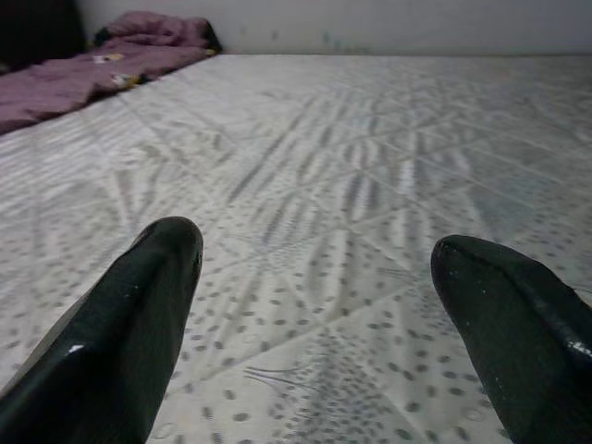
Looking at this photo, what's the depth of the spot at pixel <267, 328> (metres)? 0.277 m
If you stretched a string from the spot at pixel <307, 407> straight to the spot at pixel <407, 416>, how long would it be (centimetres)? 5.9 cm
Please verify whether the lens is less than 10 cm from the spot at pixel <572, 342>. Yes
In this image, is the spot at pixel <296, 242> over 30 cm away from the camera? Yes
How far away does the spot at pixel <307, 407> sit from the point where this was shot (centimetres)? 22.4 cm
